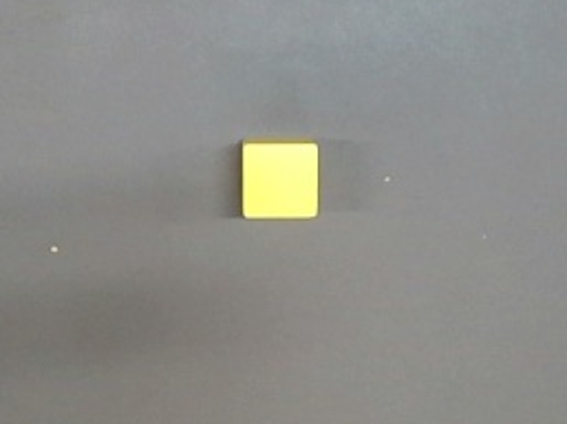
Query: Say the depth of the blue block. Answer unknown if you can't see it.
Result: unknown
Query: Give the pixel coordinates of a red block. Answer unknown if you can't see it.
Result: unknown
Query: At which pixel can you see the yellow block, and how far away, in inches? Answer unknown if you can't see it.
Result: (281, 177), 22.9 inches
